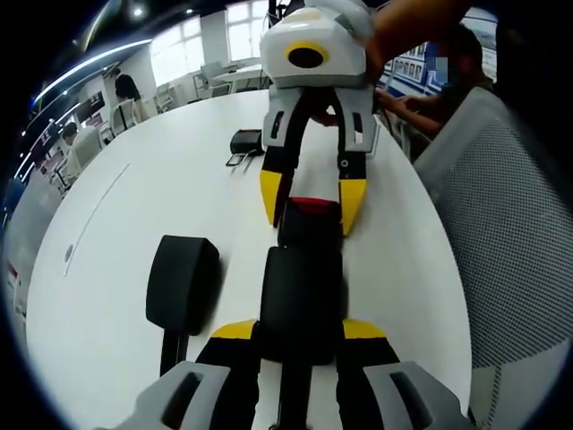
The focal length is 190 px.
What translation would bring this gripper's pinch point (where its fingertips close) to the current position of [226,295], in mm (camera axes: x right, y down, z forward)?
(-55, -8, 16)

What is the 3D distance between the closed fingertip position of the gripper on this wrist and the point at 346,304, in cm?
3.6

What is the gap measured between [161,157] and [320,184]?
0.296 m

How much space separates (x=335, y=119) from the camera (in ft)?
0.589

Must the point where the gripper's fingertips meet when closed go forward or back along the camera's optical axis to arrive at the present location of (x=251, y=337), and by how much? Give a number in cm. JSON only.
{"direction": "back", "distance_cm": 3.3}

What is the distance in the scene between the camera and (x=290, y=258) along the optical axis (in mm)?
120

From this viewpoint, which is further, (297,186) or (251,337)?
(297,186)

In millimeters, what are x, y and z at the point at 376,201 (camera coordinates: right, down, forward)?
(87, -29, 186)

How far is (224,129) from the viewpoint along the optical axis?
311 millimetres

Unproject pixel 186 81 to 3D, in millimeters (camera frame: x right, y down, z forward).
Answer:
(-2526, -3443, 2908)

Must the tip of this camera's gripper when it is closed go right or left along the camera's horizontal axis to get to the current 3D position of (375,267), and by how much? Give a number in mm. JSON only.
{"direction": "right", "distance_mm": 63}

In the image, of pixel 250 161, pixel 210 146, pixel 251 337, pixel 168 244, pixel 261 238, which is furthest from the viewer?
pixel 210 146

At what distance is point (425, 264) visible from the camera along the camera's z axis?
14.0 cm

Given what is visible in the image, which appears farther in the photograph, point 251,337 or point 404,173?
point 404,173

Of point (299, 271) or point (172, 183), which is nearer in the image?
point (299, 271)

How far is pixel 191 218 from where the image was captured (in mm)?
178

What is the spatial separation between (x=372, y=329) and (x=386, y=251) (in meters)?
0.083

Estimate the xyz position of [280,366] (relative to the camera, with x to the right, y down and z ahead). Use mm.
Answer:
(-9, 90, 100)

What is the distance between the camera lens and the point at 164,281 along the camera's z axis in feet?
0.357

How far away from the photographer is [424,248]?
0.150 metres

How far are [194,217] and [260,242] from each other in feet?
0.268

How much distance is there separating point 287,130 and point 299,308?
137 millimetres

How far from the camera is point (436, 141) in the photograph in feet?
0.641

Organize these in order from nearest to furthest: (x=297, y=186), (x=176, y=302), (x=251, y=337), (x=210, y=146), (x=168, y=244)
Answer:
(x=251, y=337) → (x=176, y=302) → (x=168, y=244) → (x=297, y=186) → (x=210, y=146)

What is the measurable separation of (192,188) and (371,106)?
213 millimetres

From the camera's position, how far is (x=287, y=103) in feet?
0.462
